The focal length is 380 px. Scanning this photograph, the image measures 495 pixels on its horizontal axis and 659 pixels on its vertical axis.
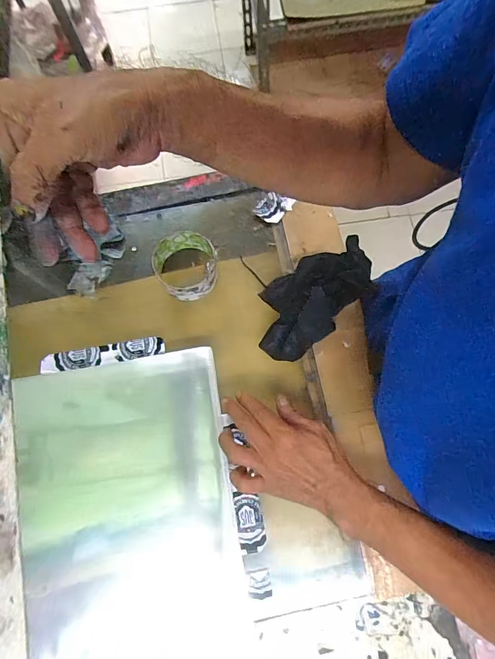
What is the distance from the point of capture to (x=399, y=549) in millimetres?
346

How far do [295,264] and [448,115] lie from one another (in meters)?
0.27

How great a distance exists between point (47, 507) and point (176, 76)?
1.912ft

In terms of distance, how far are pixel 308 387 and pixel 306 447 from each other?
0.11 m

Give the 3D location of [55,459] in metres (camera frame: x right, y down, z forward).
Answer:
(-0.293, 0.199, 0.588)

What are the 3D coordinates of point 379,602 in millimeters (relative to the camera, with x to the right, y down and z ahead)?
(147, 306, 430)

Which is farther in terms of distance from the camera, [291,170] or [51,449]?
[51,449]

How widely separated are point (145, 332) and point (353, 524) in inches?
14.00

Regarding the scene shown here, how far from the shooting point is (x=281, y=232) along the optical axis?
54.0cm

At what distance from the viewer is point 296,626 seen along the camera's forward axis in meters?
0.42

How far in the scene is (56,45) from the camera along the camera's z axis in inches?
47.12

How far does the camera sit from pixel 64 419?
60.5 centimetres

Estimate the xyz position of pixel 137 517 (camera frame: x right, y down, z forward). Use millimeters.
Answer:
(-177, 302, 617)

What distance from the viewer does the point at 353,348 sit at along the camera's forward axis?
0.49m

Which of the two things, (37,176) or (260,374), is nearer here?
(37,176)

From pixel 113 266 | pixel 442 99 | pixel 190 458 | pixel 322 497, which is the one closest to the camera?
pixel 442 99

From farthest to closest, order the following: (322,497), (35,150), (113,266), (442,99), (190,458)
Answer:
(190,458)
(113,266)
(322,497)
(442,99)
(35,150)

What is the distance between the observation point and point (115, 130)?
0.22 meters

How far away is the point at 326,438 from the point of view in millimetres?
416

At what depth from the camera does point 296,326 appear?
0.49 meters

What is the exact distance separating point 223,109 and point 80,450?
0.55 metres

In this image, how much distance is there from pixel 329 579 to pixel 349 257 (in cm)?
37.9
